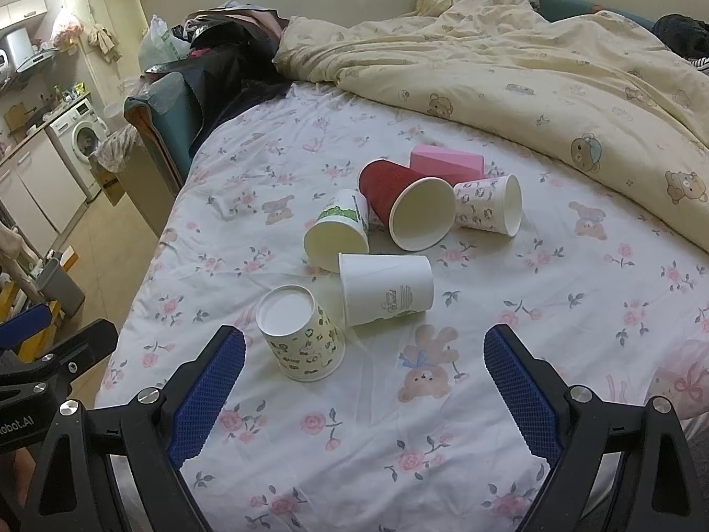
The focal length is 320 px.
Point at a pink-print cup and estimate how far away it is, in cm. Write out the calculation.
Position in the image: (487, 203)
Edges: (487, 178), (490, 232)
Size in pixels = sqrt((490 - 487)^2 + (232 - 178)^2) = 54 px
True size: about 5.9 cm
Depth = focal length * true size / size in pixels = 320 * 5.9 / 54 = 35.0 cm
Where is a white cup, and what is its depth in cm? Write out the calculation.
Position in the image: (385, 287)
Edges: (342, 290), (432, 280)
Size in pixels = sqrt((432 - 342)^2 + (290 - 280)^2) = 91 px
True size: about 8.0 cm
Depth = focal length * true size / size in pixels = 320 * 8.0 / 91 = 28.1 cm
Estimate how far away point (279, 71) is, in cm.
104.2
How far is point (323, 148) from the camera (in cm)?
58.1
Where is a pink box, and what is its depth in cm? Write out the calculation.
Position in the image: (448, 161)
Edges: (409, 159), (484, 173)
Size in pixels = sqrt((484 - 409)^2 + (173 - 159)^2) = 76 px
True size: about 10.0 cm
Depth = focal length * true size / size in pixels = 320 * 10.0 / 76 = 42.1 cm
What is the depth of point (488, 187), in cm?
33.4
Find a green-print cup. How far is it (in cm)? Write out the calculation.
Position in the image: (338, 229)
Edges: (316, 266), (367, 205)
Size in pixels = sqrt((367 - 316)^2 + (266 - 205)^2) = 80 px
True size: about 9.0 cm
Depth = focal length * true size / size in pixels = 320 * 9.0 / 80 = 36.0 cm
